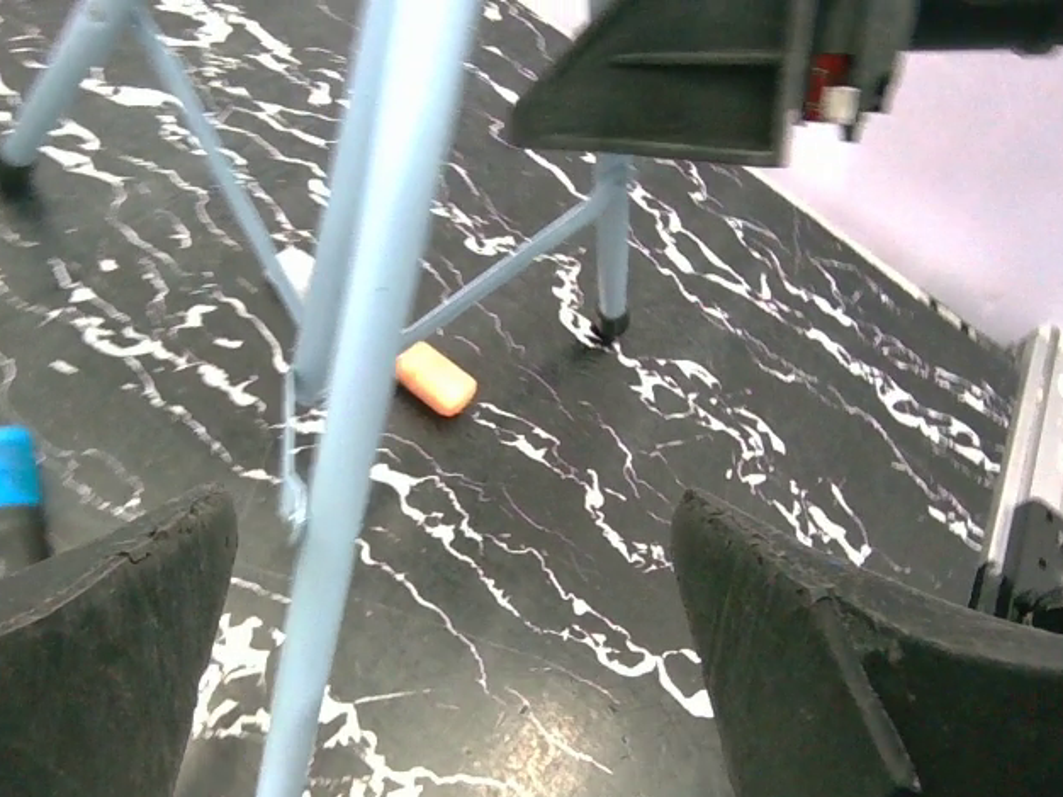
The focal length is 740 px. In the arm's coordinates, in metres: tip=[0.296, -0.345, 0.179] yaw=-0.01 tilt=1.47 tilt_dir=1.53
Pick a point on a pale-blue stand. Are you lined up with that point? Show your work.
Pale-blue stand: pixel (415, 41)
Going straight down, the gripper lands at: (319, 685)
Gap right in the image ≈ -0.027 m (as if seen from straight overhead; perspective puts the point's pixel right of the landing spot)
Gap up in the image ≈ 0.050 m
Image right, in the arm's axes = (cos(yaw), sin(yaw)) = (cos(-0.01), sin(-0.01)) = (1.000, -0.010)
Image up, in the arm's axes = (-sin(yaw), cos(yaw)) = (0.010, 1.000)
Move = gap right · image right + gap up · image up = -0.027 · (1.000, -0.010) + 0.050 · (0.010, 1.000) = (-0.026, 0.050) m
New position = tip + move = (0.296, -0.345) + (-0.026, 0.050) = (0.270, -0.295) m
Distance to move = √((-0.026)² + 0.050²) = 0.056 m
Lined up (within 0.02 m)? 0.056 ≥ 0.02, so no
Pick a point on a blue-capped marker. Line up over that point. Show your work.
Blue-capped marker: pixel (4, 544)
Going straight down, the gripper lands at: (319, 685)
Gap right in the image ≈ -0.116 m
Gap up in the image ≈ 0.035 m
Image right, in the arm's axes = (cos(yaw), sin(yaw)) = (cos(-0.01), sin(-0.01)) = (1.000, -0.010)
Image up, in the arm's axes = (-sin(yaw), cos(yaw)) = (0.010, 1.000)
Move = gap right · image right + gap up · image up = -0.116 · (1.000, -0.010) + 0.035 · (0.010, 1.000) = (-0.116, 0.036) m
New position = tip + move = (0.296, -0.345) + (-0.116, 0.036) = (0.180, -0.309) m
Distance to move = √((-0.116)² + 0.036²) = 0.121 m
Lined up before the move (within 0.02 m)? 0.121 ≥ 0.02, so no
